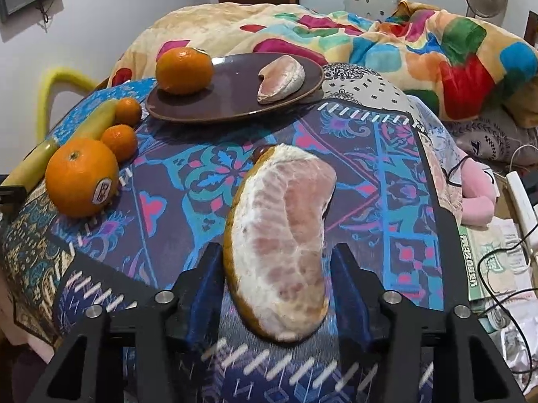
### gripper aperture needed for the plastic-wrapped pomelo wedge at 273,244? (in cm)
Roughly 4.7 centimeters.

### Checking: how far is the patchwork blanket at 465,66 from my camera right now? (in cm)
Estimated at 39.1 centimeters.

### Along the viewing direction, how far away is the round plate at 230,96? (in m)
The round plate at 230,96 sits about 0.247 meters away.

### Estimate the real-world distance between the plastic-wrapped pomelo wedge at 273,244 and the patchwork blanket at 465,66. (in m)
About 0.598 meters apart.

